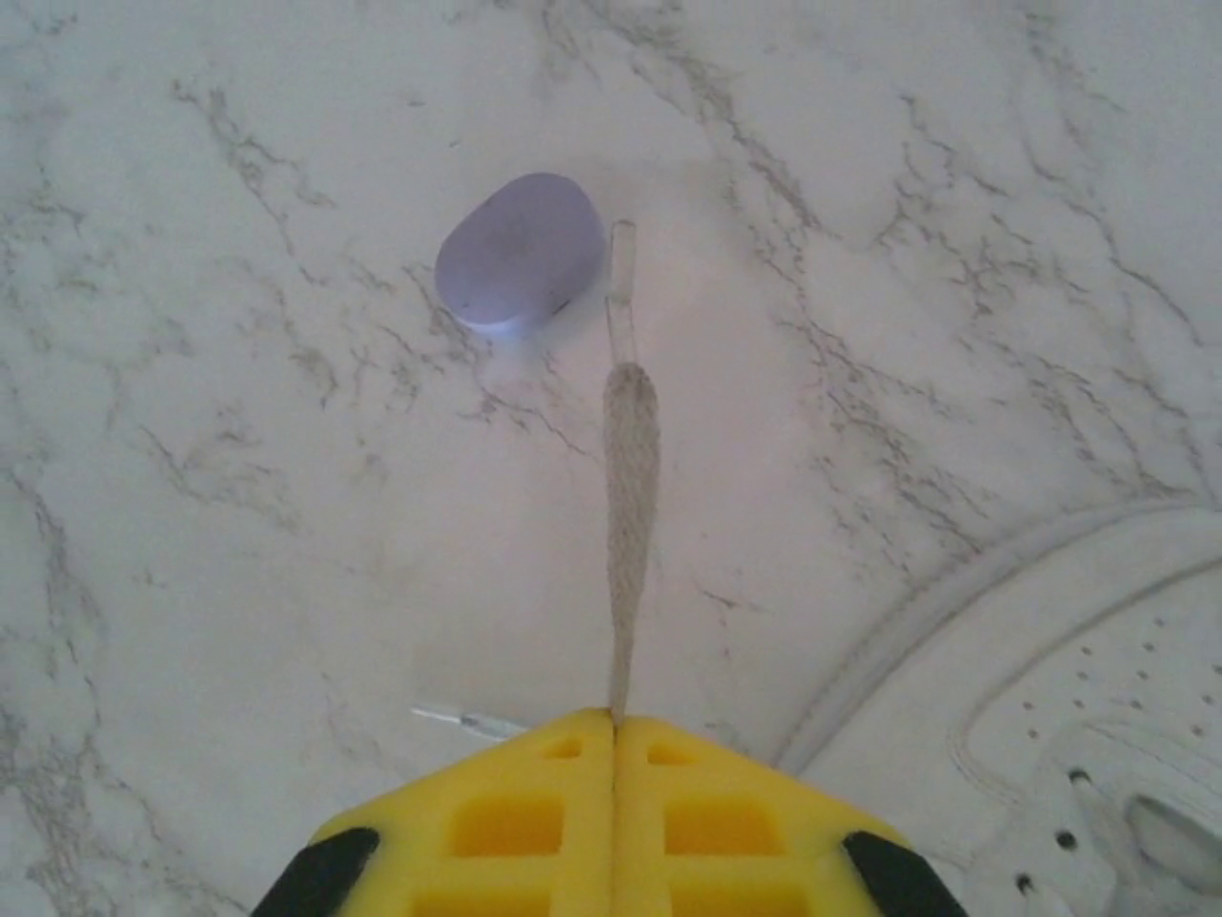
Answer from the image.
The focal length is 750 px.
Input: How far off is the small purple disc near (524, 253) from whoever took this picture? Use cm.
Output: 24
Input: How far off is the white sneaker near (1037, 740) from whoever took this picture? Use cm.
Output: 17
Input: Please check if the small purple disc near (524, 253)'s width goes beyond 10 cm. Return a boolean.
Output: false
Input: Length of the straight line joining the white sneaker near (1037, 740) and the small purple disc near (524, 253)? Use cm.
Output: 20
